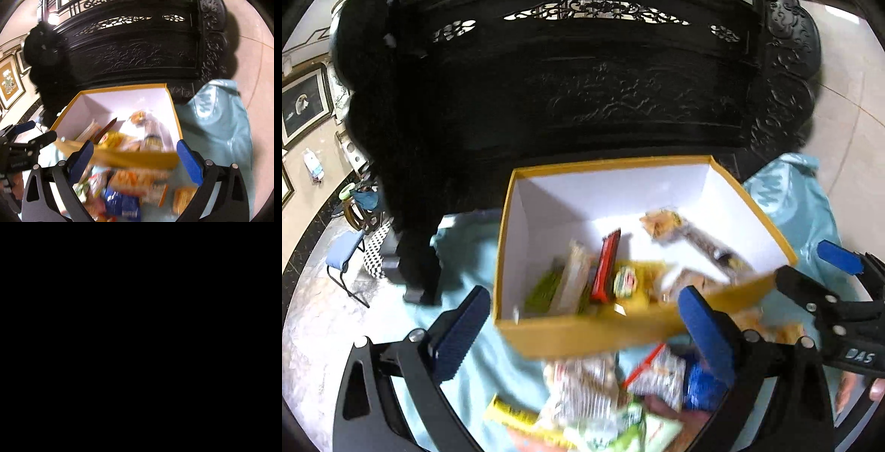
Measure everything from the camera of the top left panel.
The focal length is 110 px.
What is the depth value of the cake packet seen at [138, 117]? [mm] 339 millimeters.
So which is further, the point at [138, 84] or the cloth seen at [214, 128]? The point at [138, 84].
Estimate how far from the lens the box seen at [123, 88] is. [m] 0.338 meters.
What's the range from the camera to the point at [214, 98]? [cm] 23.0 centimeters.
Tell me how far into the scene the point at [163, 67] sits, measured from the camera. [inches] 13.6 inches.
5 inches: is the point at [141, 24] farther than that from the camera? Yep.
